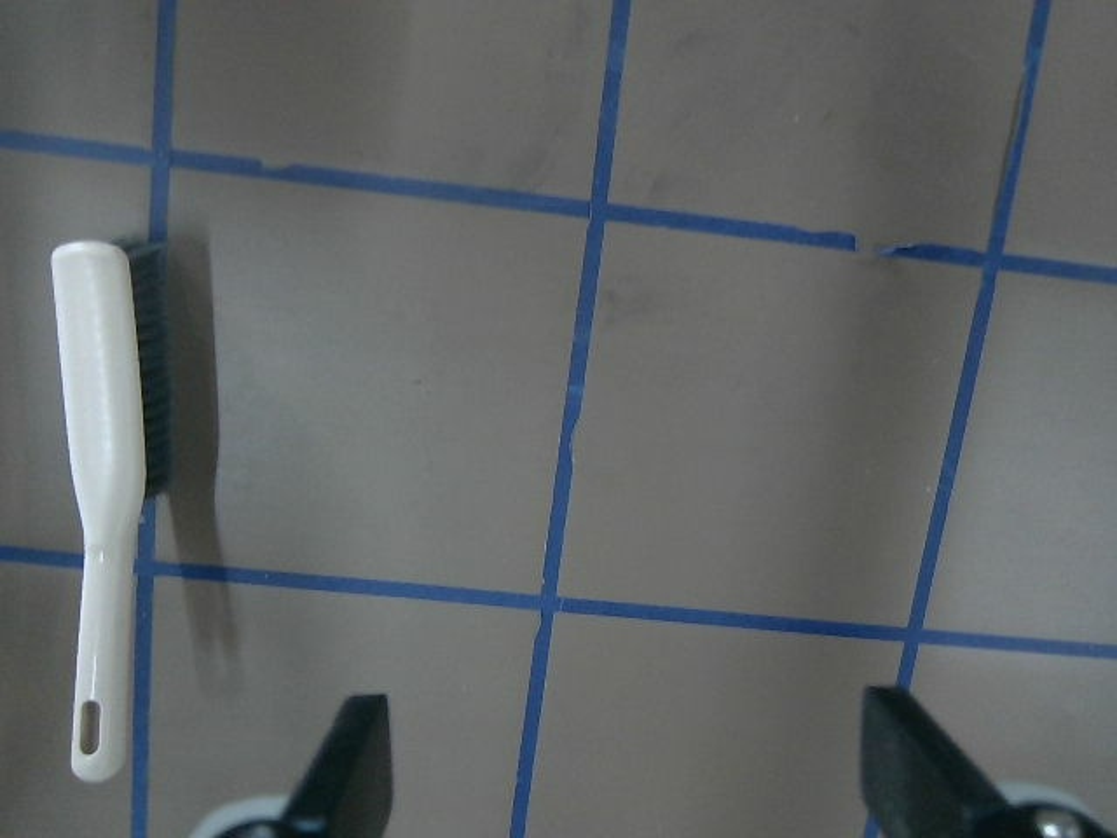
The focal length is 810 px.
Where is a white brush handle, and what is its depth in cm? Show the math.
Location: (98, 353)
Edge pixels: (94, 241), (114, 775)
Span in pixels = sqrt((114 - 94)^2 + (775 - 241)^2) = 534 px
Real span ≈ 27.4 cm
Distance from the camera = focal length * real span / span in pixels = 810 * 27.4 / 534 = 41.6 cm
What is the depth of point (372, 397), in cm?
47.4
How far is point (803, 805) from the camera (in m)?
0.537
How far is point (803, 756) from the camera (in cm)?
53.1
